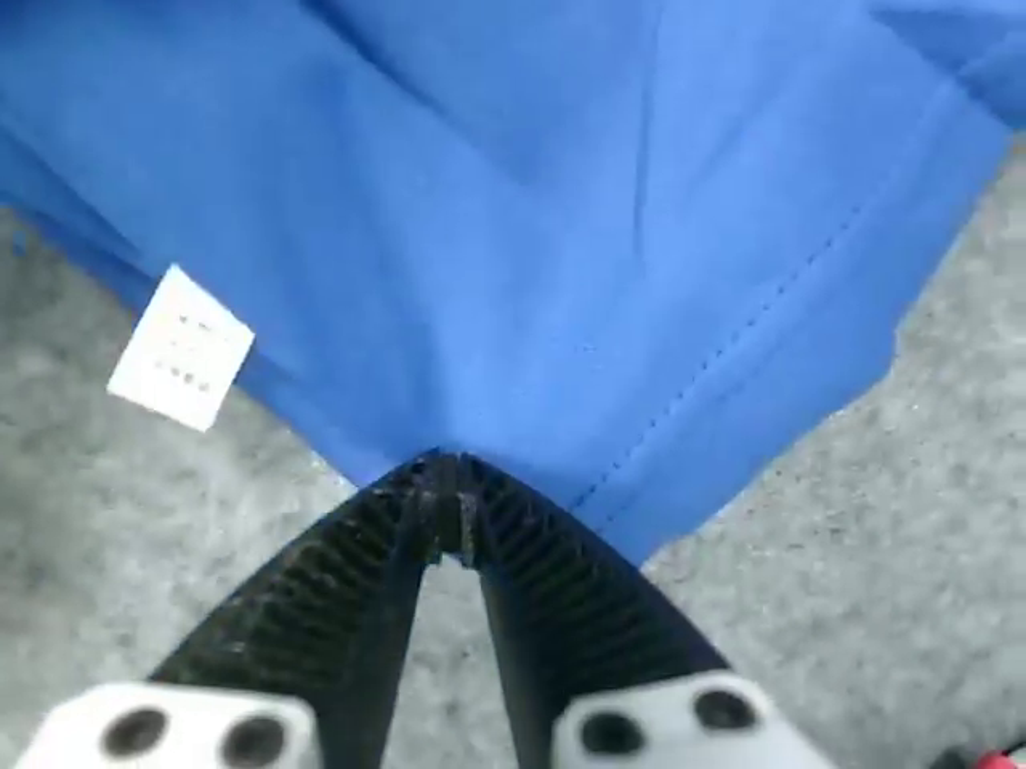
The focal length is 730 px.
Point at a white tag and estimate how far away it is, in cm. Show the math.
Location: (183, 346)
Endpoints: (156, 411), (212, 297)
Apparent span = √((212 - 156)² + (411 - 297)²) = 127 px
True span ≈ 2.4 cm
Depth = focal length × true span / apparent span = 730 × 2.4 / 127 = 13.8 cm
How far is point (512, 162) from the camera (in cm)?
12.9
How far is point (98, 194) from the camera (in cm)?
12.4
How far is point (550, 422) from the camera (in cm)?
13.8
